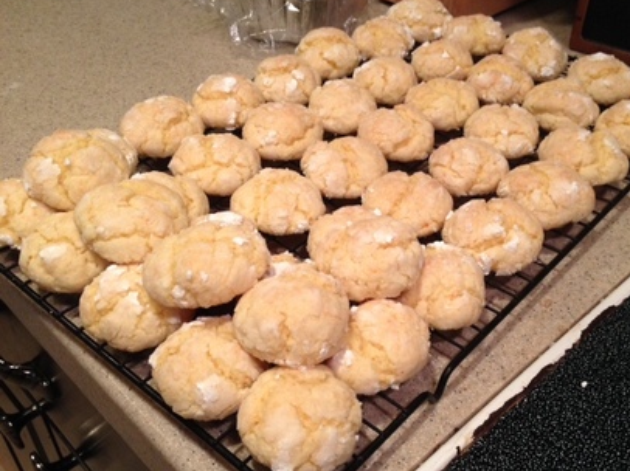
Compute the depth of the cookie located at (x=207, y=262) in camera coordinates. (in cm) Round it. Number only.
44
What's the z-distance of the round cookie ball located at (x=300, y=422) from the camera? (in cm) Round it. Number only.
40
